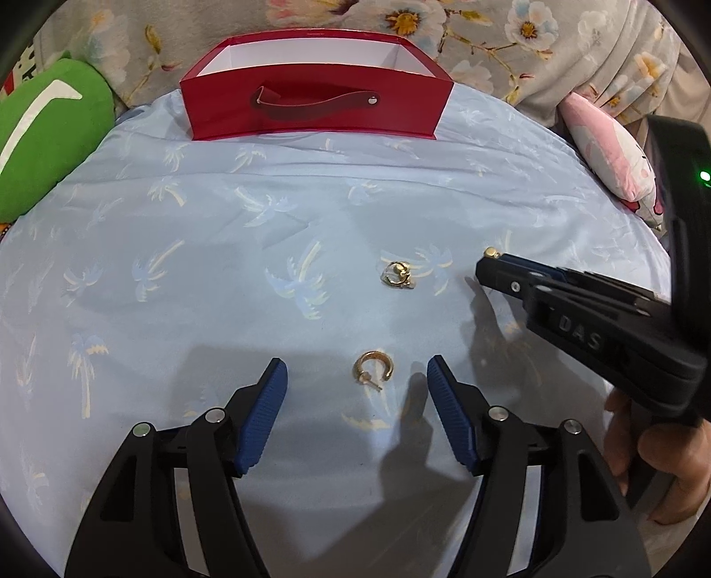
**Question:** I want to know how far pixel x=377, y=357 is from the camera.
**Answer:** About 5.2 in.

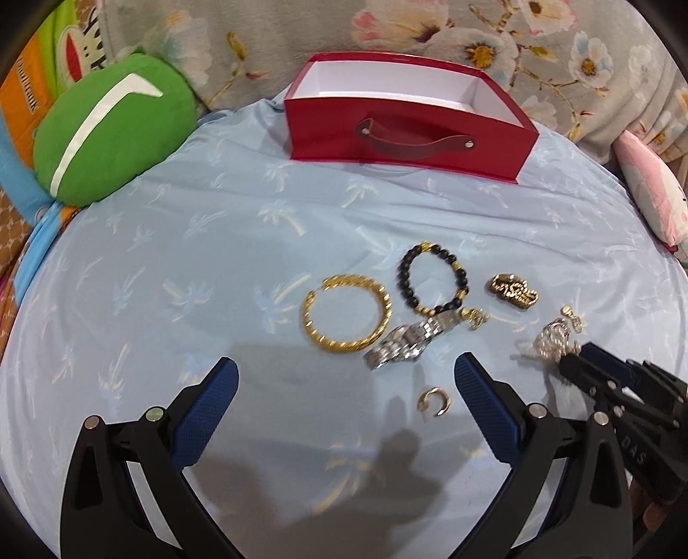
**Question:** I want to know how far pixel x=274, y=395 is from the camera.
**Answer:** About 5.6 in.

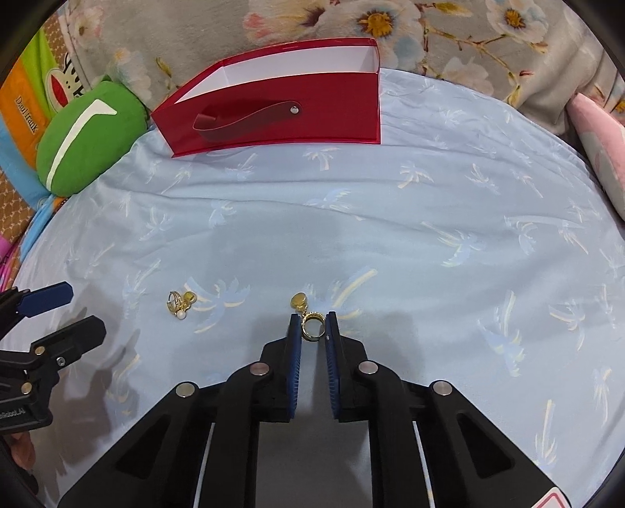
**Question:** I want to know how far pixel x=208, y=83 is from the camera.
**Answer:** About 13.8 in.

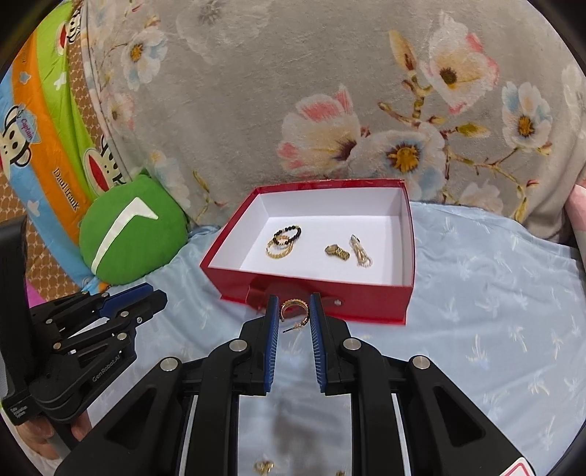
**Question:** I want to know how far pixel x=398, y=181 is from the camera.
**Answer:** About 15.3 in.

